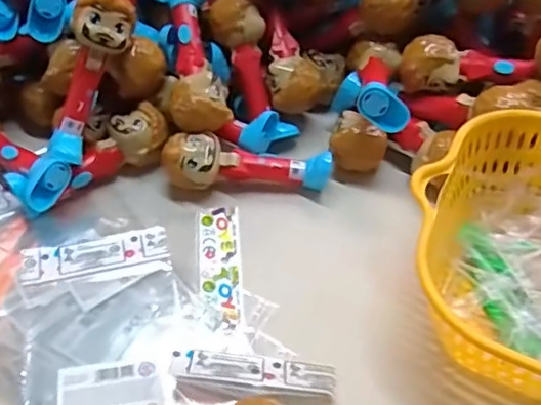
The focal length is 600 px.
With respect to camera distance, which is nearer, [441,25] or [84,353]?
[84,353]

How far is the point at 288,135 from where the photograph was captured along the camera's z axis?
0.49m

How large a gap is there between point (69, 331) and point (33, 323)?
0.02 m

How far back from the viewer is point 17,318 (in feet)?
1.25

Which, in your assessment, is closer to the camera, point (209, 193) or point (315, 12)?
point (209, 193)

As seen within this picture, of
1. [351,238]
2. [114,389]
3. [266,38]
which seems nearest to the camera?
[114,389]

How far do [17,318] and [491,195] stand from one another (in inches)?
13.33

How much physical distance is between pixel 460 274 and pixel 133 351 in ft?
0.71

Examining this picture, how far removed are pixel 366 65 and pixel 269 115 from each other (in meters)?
0.09

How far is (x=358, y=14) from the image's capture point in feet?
1.63

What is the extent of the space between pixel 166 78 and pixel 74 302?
19.3 centimetres

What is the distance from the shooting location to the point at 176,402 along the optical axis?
0.35 metres

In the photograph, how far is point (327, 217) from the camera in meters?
0.46

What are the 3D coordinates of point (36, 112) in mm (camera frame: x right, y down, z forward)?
(-190, -73, 486)

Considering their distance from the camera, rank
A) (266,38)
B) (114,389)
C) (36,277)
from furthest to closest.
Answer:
(266,38) > (36,277) > (114,389)

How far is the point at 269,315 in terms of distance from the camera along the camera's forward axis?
38.9 centimetres

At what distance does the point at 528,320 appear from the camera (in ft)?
1.17

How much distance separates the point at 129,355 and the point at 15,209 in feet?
0.52

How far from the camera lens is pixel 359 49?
497 millimetres

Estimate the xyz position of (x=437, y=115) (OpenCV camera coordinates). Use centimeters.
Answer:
(12.8, -6.7, 46.2)

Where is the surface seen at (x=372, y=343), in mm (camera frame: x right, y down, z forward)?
(65, 90, 382)

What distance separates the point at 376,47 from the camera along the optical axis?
0.49 m
